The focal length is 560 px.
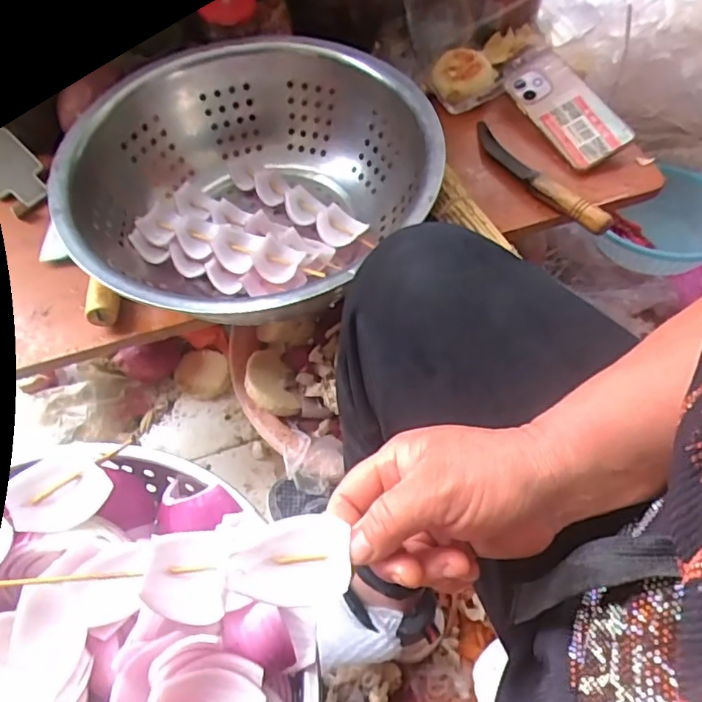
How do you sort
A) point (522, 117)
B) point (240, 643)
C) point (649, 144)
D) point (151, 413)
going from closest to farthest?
point (240, 643), point (522, 117), point (151, 413), point (649, 144)

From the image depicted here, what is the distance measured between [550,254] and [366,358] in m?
0.663

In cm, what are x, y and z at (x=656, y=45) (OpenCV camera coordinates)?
(48.5, -48.4, 89.1)

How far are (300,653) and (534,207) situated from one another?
0.523 meters

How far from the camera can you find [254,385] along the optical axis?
24.76 inches

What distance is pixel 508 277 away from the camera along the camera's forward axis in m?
0.347

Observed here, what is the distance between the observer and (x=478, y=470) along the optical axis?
265 millimetres

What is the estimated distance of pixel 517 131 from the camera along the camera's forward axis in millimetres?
745

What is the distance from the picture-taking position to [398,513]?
263 millimetres

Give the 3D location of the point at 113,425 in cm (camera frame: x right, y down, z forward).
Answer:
(-34.2, 10.8, 80.8)

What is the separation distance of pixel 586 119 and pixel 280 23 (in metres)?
0.392

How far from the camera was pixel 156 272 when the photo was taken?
1.923 ft

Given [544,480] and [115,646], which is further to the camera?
[115,646]

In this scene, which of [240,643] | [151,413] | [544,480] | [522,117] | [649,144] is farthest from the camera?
[649,144]

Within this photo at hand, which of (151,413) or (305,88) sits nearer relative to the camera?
(305,88)

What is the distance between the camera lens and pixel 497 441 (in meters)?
0.283

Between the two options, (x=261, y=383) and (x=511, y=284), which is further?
(x=261, y=383)

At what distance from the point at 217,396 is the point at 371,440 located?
498 millimetres

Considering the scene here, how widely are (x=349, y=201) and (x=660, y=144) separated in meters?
0.624

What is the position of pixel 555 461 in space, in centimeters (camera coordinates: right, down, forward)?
(9.9, 5.4, 27.3)

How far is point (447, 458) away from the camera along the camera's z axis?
27.1 cm

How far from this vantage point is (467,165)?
69.6cm

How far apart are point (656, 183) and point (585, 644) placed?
602mm
